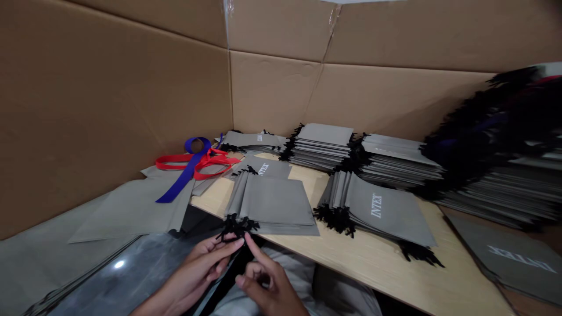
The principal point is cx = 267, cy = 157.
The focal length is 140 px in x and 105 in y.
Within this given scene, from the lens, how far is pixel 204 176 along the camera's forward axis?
423 millimetres

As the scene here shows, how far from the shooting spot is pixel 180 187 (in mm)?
369

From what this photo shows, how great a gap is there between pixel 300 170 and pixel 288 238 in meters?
0.294

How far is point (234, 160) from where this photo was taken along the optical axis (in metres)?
0.511

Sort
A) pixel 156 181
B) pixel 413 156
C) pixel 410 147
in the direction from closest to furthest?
1. pixel 156 181
2. pixel 413 156
3. pixel 410 147

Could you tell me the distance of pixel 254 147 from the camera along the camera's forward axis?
0.599 m

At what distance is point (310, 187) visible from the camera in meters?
0.446

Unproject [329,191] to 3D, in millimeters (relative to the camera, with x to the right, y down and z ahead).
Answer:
(167, 124, 374)

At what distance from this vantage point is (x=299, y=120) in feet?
2.283

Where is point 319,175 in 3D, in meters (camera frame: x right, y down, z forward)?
(0.191, 0.093, 0.510)

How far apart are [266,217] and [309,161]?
298mm

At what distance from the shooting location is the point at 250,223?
0.967 feet

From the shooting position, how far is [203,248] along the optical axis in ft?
0.875

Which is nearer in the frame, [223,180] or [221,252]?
[221,252]

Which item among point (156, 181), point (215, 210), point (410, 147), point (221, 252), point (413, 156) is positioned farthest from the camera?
point (410, 147)

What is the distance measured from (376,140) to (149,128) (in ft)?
2.935

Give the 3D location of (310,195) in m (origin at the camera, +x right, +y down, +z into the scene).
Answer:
(0.127, 0.155, 0.413)

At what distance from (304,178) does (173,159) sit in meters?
0.444

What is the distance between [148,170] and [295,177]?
450mm

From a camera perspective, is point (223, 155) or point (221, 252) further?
point (223, 155)

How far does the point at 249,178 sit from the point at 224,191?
8.5cm

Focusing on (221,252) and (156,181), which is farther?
(156,181)

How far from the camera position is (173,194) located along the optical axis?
34.5 cm
